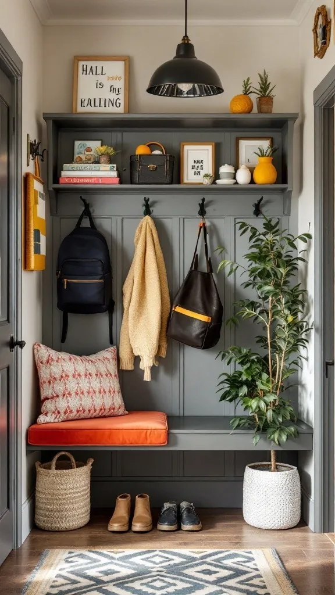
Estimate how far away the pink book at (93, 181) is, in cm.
342.8
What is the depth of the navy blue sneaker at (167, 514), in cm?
322.1
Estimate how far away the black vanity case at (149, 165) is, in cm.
344.7
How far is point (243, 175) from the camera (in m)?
3.46
